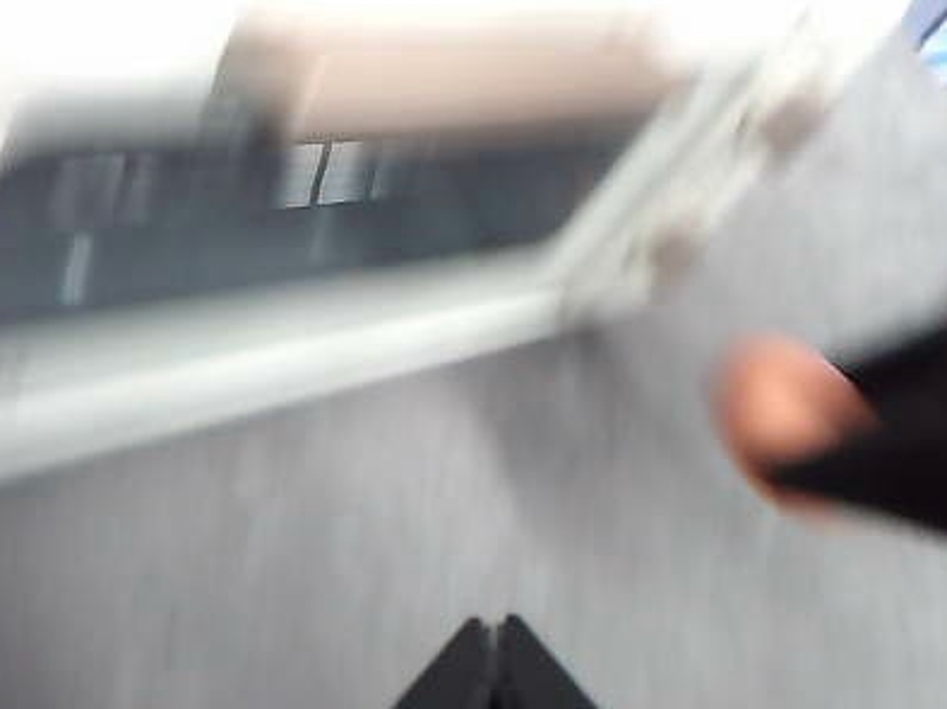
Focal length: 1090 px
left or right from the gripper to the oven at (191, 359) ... left
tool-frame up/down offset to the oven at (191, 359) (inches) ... 1.8 down
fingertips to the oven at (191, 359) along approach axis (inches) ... 9.1
